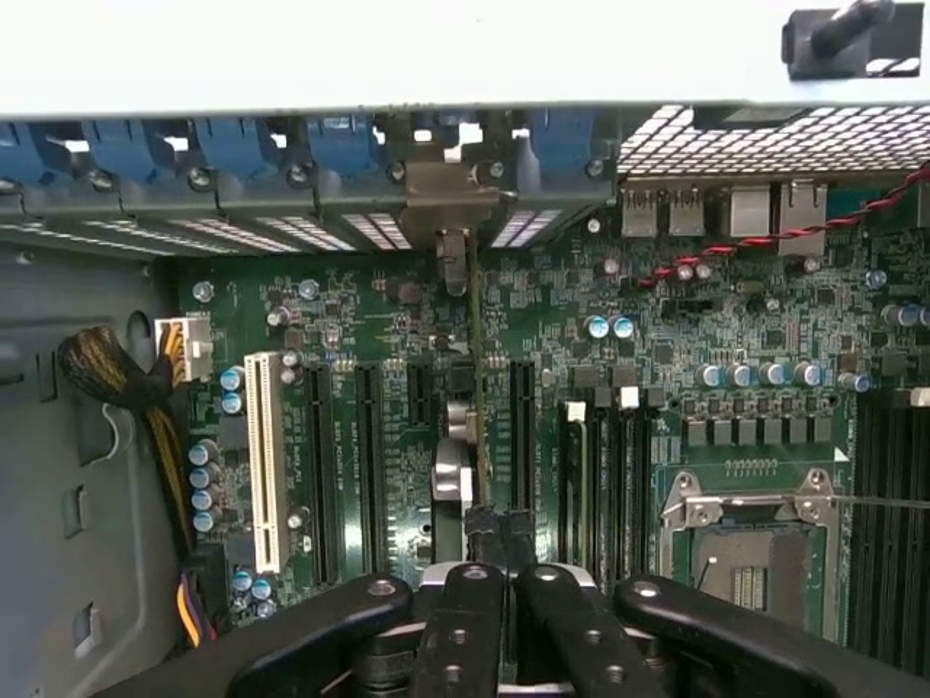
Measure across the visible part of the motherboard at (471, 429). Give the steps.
True size ≈ 27.4 cm
Edge pixels: (190, 433), (855, 424)
Size in the image = √((855 - 190)² + (433 - 424)²) = 665 px
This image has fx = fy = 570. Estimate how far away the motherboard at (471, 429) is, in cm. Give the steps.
Distance = focal length × true size / size in the image = 570 × 27.4 / 665 = 23.5 cm
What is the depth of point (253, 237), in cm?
17.0
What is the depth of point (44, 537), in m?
0.160
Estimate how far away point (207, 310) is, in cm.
22.7
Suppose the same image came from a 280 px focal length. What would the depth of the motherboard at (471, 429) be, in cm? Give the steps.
Distance = focal length × true size / size in the image = 280 × 27.4 / 665 = 11.5 cm
